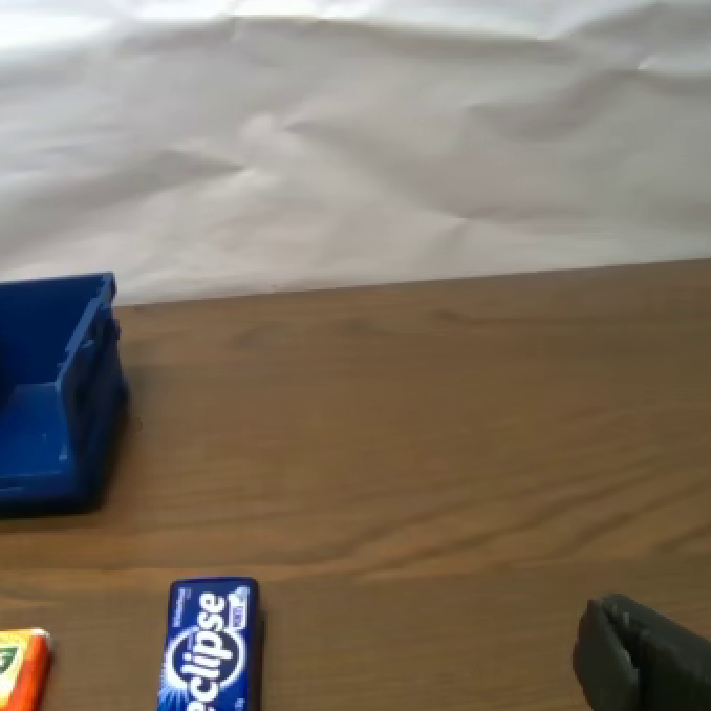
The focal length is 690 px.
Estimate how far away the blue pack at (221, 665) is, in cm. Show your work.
Real span ≈ 3.7 cm
Edges: (162, 665), (259, 665)
Span in the image = 259 - 162 = 97 px
Depth = focal length * real span / span in the image = 690 * 3.7 / 97 = 26.3 cm
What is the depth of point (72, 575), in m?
0.339
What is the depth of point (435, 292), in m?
0.599
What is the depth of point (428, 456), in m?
0.403
